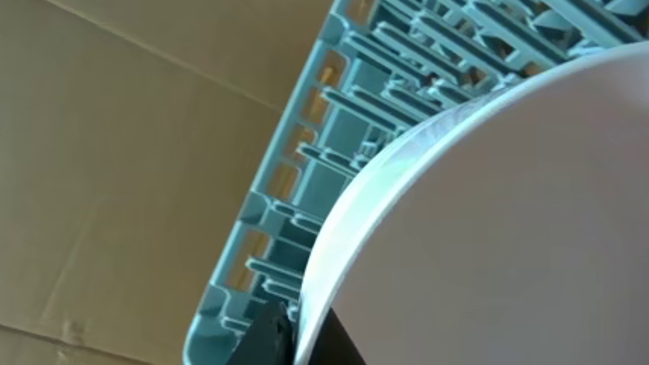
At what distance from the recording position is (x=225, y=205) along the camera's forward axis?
66.0cm

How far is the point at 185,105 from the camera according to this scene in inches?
24.36

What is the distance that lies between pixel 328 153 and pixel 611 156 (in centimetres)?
32.7

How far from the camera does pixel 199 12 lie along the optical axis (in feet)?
1.992

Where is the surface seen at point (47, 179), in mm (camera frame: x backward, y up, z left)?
(-570, 4, 331)

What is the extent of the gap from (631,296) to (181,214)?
1.876ft

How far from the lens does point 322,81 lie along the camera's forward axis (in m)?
0.477

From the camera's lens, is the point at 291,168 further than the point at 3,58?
No

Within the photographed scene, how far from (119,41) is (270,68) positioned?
195mm

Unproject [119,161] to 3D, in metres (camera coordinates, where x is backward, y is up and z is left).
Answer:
(-0.598, 0.027, 0.256)

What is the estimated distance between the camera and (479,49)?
0.362 meters

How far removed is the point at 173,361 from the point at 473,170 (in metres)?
0.646

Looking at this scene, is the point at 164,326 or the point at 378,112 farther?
the point at 164,326

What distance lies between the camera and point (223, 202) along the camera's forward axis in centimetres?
65.8

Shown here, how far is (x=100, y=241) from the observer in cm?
60.5

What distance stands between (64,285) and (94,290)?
0.036 meters

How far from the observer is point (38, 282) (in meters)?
0.585

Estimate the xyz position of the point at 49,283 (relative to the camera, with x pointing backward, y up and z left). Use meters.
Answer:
(-0.590, -0.124, 0.337)

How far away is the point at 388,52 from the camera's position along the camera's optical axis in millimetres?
454

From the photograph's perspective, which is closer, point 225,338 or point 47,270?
point 225,338

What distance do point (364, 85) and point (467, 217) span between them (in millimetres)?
375

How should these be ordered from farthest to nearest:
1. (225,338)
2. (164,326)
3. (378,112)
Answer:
(164,326) → (225,338) → (378,112)

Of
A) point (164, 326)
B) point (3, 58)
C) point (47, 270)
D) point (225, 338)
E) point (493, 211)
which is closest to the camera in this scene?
point (493, 211)
